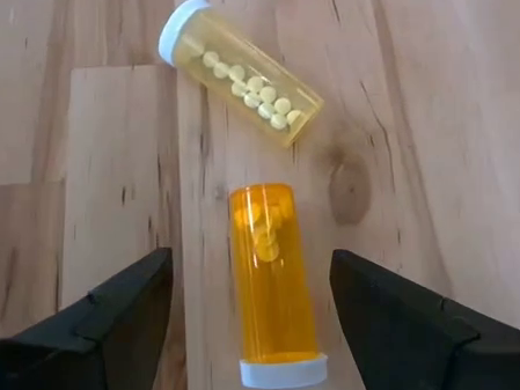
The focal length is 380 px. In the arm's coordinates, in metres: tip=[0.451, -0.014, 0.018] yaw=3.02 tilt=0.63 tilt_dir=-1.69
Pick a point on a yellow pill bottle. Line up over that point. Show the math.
Yellow pill bottle: at (283, 362)
Where the gripper would land: (255, 272)
Offset right in the picture ≈ 0.007 m
Offset up in the picture ≈ -0.027 m
Picture right, in the arm's axes = (cos(yaw), sin(yaw)) = (cos(3.02), sin(3.02)) = (-0.993, 0.121)
Picture up, in the arm's axes = (-sin(yaw), cos(yaw)) = (-0.121, -0.993)
Move = offset right * picture right + offset up * picture up = 0.007 * (-0.993, 0.121) + (-0.027) * (-0.121, -0.993) = (-0.004, 0.028) m
New position = tip + move = (0.451, -0.014) + (-0.004, 0.028) = (0.447, 0.014) m
Distance to move = sqrt((-0.004)^2 + 0.028^2) = 0.028 m
Lined up before moving (within 0.02 m)? 0.028 >= 0.02, so no
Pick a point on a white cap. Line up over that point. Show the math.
White cap: at (304, 373)
Where the gripper would land: (255, 272)
Offset right in the picture ≈ 0.013 m
Offset up in the picture ≈ -0.030 m
Picture right, in the arm's axes = (cos(yaw), sin(yaw)) = (cos(3.02), sin(3.02)) = (-0.993, 0.121)
Picture up, in the arm's axes = (-sin(yaw), cos(yaw)) = (-0.121, -0.993)
Move = offset right * picture right + offset up * picture up = 0.013 * (-0.993, 0.121) + (-0.030) * (-0.121, -0.993) = (-0.009, 0.031) m
New position = tip + move = (0.451, -0.014) + (-0.009, 0.031) = (0.442, 0.017) m
Distance to move = sqrt((-0.009)^2 + 0.031^2) = 0.032 m
Lined up before moving (within 0.02 m)? 0.032 >= 0.02, so no
